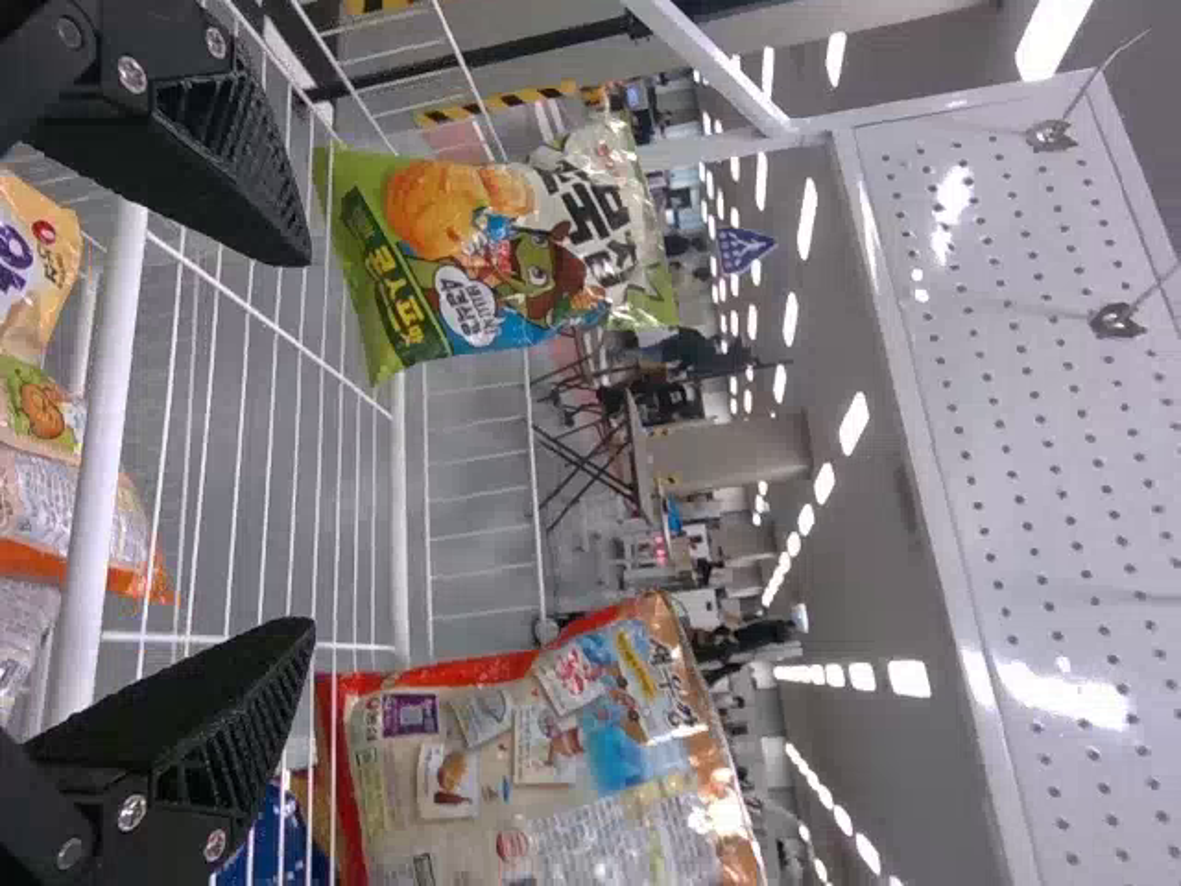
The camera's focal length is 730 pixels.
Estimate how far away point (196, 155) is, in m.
0.127
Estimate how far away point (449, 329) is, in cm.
46.6
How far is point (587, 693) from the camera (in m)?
0.398
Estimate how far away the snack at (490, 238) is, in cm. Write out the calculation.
Physical size ≈ 22.2 cm
Opposite edges: (344, 268), (653, 206)
Apparent size = √((653 - 344)² + (268 - 206)²) = 315 px
Depth = focal length × physical size / apparent size = 730 × 22.2 / 315 = 51.4 cm
